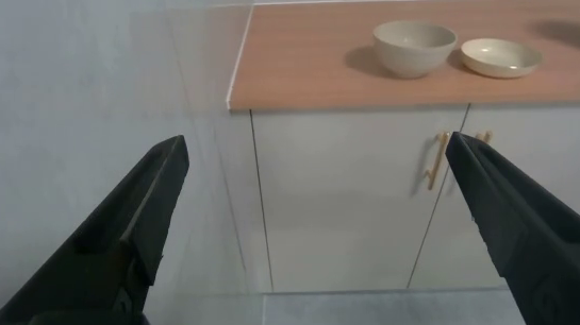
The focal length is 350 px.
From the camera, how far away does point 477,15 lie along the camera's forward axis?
91.8cm

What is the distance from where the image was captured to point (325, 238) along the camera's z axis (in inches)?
33.20

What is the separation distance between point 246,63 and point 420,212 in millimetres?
505

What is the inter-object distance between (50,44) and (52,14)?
1.4 cm

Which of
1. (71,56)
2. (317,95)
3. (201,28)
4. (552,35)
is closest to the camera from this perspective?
(71,56)

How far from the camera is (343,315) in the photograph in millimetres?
1075

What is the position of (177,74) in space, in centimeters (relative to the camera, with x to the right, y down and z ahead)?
(-10.1, -7.9, 31.2)

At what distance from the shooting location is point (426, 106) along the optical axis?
1.927 ft

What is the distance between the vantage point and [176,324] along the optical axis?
0.310 metres

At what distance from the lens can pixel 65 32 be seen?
166 millimetres

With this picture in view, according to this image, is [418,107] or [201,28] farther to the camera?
[418,107]

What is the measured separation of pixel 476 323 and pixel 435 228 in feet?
1.410

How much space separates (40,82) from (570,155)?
0.849 meters

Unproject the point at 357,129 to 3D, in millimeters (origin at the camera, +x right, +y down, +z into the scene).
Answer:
(120, -60, 615)

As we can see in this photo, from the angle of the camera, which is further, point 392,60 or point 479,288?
point 479,288

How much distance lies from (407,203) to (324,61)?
14.16 inches

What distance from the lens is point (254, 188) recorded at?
0.710 m

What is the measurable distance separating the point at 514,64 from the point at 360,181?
0.382 meters

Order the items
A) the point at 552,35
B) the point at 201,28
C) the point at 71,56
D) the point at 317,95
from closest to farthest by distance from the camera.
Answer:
1. the point at 71,56
2. the point at 201,28
3. the point at 317,95
4. the point at 552,35

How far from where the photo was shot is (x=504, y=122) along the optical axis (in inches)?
24.38

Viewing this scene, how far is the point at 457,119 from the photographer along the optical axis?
0.606m

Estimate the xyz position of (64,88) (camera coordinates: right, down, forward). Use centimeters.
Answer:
(-10.8, -3.6, 16.7)

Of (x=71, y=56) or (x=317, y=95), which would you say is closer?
(x=71, y=56)
